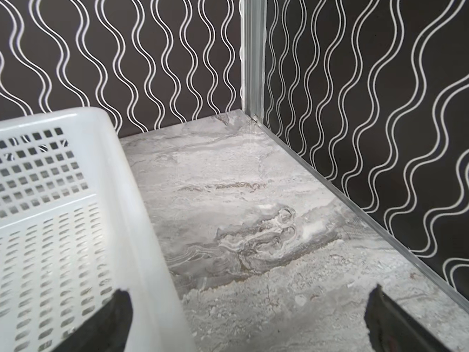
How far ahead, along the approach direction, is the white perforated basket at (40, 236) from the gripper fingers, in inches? 6 in
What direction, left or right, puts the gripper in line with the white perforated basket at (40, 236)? Left
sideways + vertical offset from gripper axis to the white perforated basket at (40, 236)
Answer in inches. 9 in left, then 4 in down
